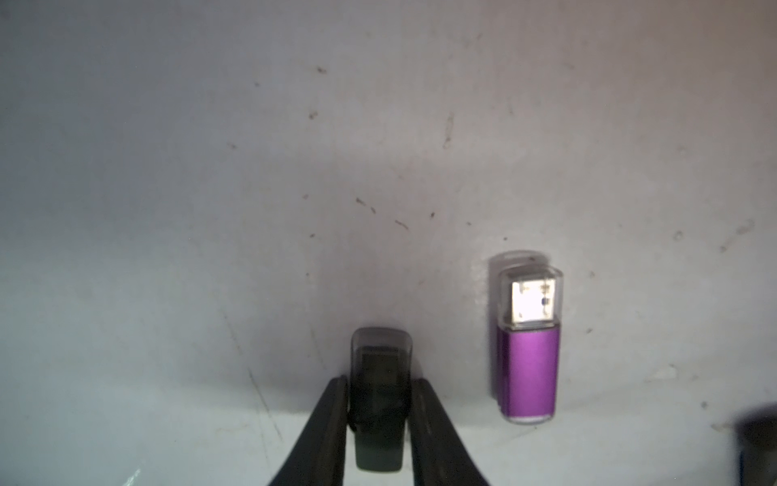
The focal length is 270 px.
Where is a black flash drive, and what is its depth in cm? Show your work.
Location: (376, 449)
Endpoints: (349, 398), (409, 400)
Span in the image = √((409 - 349)² + (400 - 398)²) = 60 px
Physical span ≈ 1.9 cm
Depth = focal length × physical span / span in the image = 270 × 1.9 / 60 = 8.6 cm
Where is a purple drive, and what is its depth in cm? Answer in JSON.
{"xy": [530, 284], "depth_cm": 7.6}
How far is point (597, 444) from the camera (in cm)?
9.9
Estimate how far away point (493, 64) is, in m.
0.07
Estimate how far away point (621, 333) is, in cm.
8.5
